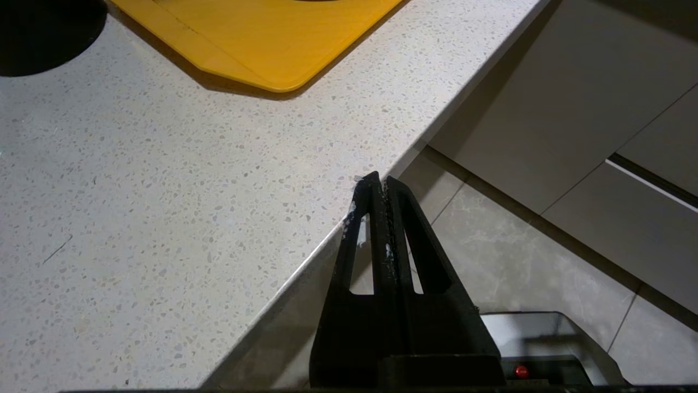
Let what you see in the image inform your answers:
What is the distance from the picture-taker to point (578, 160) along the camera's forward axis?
2.663 ft

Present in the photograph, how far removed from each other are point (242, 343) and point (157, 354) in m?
0.054

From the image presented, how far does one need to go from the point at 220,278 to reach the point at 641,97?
75.1cm

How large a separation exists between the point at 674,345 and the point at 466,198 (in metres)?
0.692

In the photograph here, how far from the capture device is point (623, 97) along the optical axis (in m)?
0.645

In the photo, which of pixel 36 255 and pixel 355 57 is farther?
pixel 355 57

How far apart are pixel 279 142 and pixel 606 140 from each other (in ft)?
2.404

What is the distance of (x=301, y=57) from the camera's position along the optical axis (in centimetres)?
33.1

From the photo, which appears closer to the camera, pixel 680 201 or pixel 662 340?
pixel 680 201

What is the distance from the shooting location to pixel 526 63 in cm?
72.1

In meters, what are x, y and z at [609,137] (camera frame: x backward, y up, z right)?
(-0.719, 0.121, 0.531)

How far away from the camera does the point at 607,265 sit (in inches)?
42.48

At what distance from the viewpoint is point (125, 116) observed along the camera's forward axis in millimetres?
312

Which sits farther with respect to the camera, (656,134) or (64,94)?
(656,134)

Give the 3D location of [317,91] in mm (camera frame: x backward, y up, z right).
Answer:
(-319, 95, -28)

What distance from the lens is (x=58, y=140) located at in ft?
0.992

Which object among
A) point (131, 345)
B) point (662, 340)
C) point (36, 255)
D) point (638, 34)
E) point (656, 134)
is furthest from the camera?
point (662, 340)

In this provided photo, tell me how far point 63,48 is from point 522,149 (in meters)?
0.911

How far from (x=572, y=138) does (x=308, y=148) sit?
724 mm

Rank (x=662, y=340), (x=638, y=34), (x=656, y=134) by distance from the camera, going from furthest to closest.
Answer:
1. (x=662, y=340)
2. (x=656, y=134)
3. (x=638, y=34)

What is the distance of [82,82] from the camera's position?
0.330m

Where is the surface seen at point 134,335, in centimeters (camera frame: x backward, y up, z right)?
(-23.4, -9.2, -14.2)

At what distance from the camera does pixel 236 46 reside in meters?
0.339
